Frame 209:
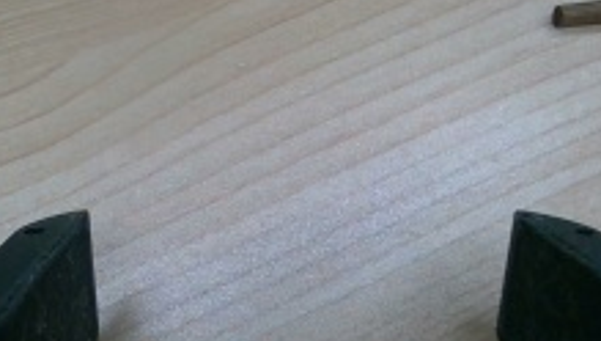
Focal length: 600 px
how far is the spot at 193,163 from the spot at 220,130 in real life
around 0.4 in

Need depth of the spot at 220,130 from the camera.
around 5.1 in

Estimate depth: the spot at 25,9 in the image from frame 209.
around 5.8 in

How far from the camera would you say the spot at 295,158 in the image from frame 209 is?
around 5.0 in

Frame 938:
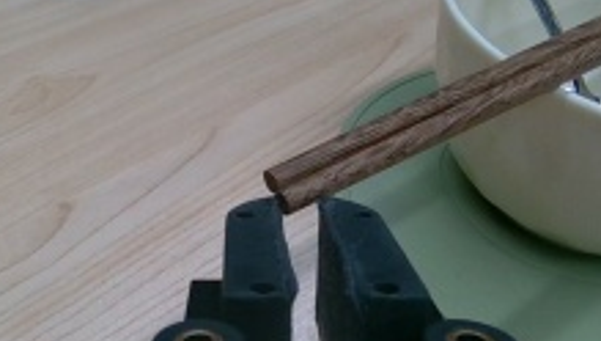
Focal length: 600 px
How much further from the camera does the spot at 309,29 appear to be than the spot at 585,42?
around 6.5 in

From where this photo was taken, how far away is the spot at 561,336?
around 6.7 in

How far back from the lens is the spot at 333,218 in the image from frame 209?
around 4.7 in

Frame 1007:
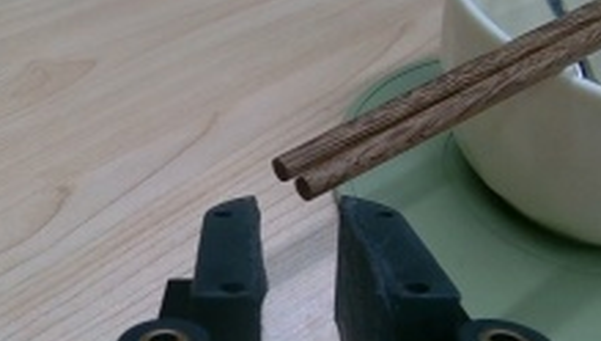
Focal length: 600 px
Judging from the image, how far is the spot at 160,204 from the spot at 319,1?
around 6.0 in

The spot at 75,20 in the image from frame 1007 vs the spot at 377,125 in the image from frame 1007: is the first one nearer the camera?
no

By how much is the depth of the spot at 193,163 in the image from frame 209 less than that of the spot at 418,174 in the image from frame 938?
3.6 in

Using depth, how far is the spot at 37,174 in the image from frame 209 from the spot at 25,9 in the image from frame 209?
around 2.0 in

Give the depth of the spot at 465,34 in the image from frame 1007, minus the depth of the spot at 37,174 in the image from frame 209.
1.6 in

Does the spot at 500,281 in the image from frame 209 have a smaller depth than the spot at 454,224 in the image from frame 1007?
yes

